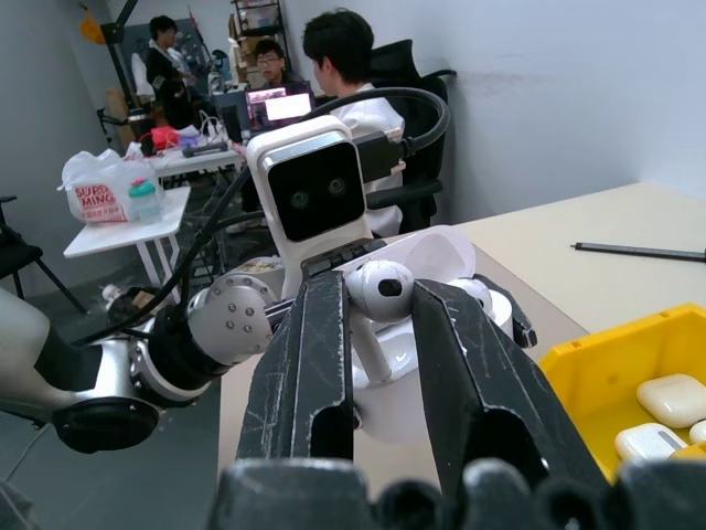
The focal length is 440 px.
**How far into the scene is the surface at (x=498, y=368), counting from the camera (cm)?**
The depth is 6.5 centimeters.

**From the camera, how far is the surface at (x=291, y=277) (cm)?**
Somewhere near 20.6 centimeters.

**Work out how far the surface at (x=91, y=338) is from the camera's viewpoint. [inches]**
The camera is 12.7 inches from the surface at (x=91, y=338).

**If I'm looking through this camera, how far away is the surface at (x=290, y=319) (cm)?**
Looks like 7.5 centimeters.

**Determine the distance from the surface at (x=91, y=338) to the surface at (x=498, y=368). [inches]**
It's about 13.3 inches.

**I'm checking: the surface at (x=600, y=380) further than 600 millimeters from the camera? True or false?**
False.

